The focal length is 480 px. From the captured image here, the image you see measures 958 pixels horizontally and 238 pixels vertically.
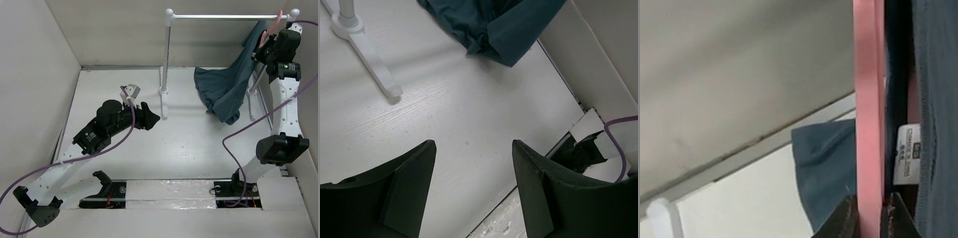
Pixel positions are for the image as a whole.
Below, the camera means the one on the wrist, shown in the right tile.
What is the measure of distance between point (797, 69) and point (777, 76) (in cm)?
2.4

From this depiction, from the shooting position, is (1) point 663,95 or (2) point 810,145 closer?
(1) point 663,95

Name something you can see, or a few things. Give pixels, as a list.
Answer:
- hanger (864, 66)

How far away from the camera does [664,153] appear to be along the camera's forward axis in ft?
2.158

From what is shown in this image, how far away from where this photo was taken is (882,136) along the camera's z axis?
0.419ft

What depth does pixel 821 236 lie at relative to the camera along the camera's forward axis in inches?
4.26

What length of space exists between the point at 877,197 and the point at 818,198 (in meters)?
0.465

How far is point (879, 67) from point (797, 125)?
0.524m

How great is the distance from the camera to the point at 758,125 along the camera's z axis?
2.134 ft

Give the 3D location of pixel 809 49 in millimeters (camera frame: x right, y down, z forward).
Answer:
(13, -78, 548)

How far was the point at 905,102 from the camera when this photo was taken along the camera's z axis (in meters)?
0.161

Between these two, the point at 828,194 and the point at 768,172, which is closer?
the point at 828,194

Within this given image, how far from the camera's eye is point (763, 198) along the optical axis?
62.9 centimetres

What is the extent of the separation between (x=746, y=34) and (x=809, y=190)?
0.205 m

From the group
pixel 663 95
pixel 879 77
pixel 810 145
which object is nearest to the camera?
pixel 879 77

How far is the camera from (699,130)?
2.071ft

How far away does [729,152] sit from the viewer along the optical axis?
68.6 centimetres

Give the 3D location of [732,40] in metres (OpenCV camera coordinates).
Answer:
(-0.066, -0.080, 0.514)
